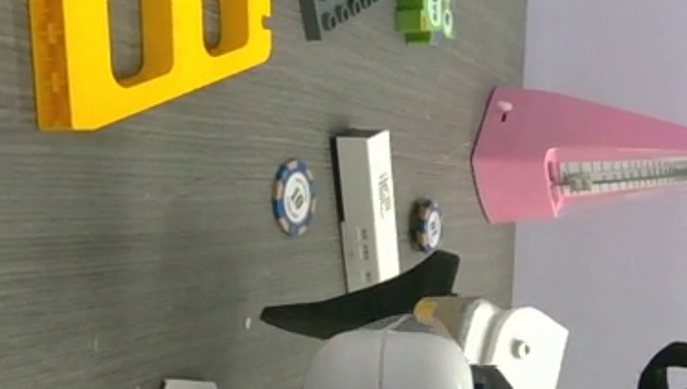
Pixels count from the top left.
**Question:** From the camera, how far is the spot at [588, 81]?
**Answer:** 86.1 cm

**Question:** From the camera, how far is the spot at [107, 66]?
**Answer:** 28.9 cm

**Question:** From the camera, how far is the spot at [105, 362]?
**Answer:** 30.9 cm

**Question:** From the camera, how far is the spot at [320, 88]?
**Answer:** 45.6 cm

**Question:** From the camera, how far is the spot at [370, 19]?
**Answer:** 51.2 cm

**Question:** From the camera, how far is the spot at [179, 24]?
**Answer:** 32.3 cm

